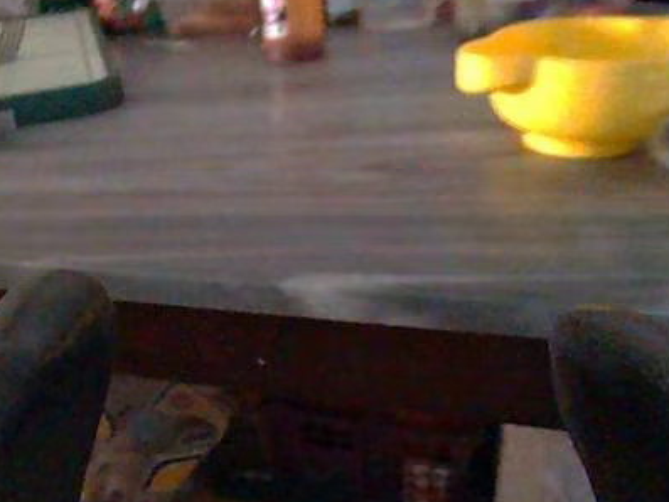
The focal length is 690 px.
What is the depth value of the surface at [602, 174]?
33.5 centimetres.
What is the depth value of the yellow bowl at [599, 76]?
29.9 centimetres.
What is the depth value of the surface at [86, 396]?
8.5 centimetres.
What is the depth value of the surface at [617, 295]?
24.9 centimetres.
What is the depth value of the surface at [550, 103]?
31.5 centimetres.
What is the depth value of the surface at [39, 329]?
7.7 centimetres.
